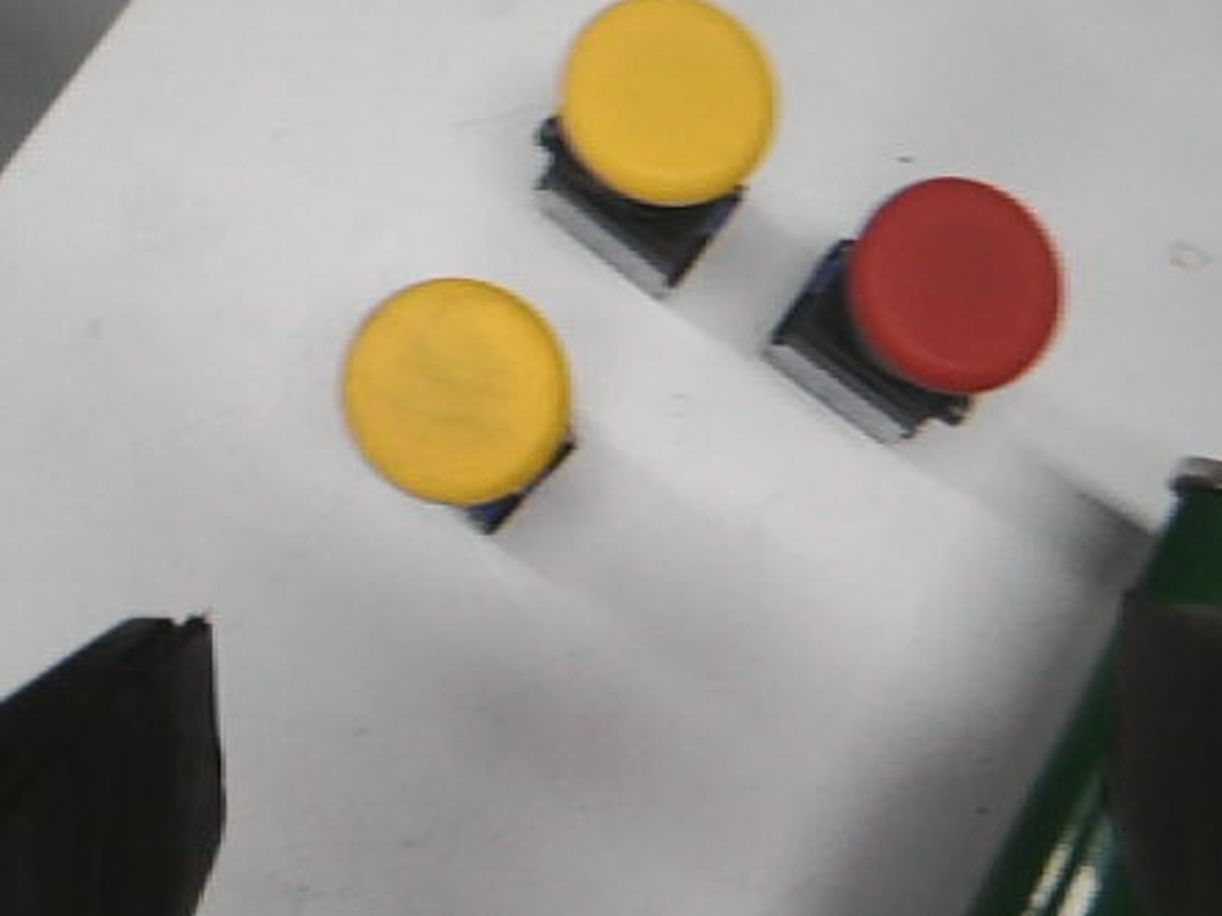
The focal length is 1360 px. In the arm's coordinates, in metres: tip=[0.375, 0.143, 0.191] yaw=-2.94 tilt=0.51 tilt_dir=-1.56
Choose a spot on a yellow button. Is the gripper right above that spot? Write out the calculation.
Yellow button: at (666, 111)
Where the gripper would land: (548, 663)
Error right in the picture ≈ 0.013 m
Error up in the picture ≈ 0.098 m
Picture right, in the arm's axes = (cos(yaw), sin(yaw)) = (cos(-2.94), sin(-2.94)) = (-0.980, -0.200)
Picture up, in the arm's axes = (-sin(yaw), cos(yaw)) = (0.200, -0.980)
Move = error right × picture right + error up × picture up = 0.013 × (-0.980, -0.200) + 0.098 × (0.200, -0.980) = (0.007, -0.099) m
Goal = tip + move = (0.375, 0.143) + (0.007, -0.099) = (0.382, 0.044) m
Distance to move = √(0.007² + (-0.099)²) = 0.099 m
Lined up (within 0.02 m)? 0.099 ≥ 0.02, so no
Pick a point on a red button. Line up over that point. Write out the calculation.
Red button: at (953, 271)
Where the gripper would land: (548, 663)
Error right in the picture ≈ 0.064 m
Error up in the picture ≈ 0.073 m
Picture right, in the arm's axes = (cos(yaw), sin(yaw)) = (cos(-2.94), sin(-2.94)) = (-0.980, -0.200)
Picture up, in the arm's axes = (-sin(yaw), cos(yaw)) = (0.200, -0.980)
Move = error right × picture right + error up × picture up = 0.064 × (-0.980, -0.200) + 0.073 × (0.200, -0.980) = (-0.048, -0.084) m
Goal = tip + move = (0.375, 0.143) + (-0.048, -0.084) = (0.327, 0.059) m
Distance to move = √((-0.048)² + (-0.084)²) = 0.097 m
Lined up before moving (within 0.02 m)? 0.097 ≥ 0.02, so no
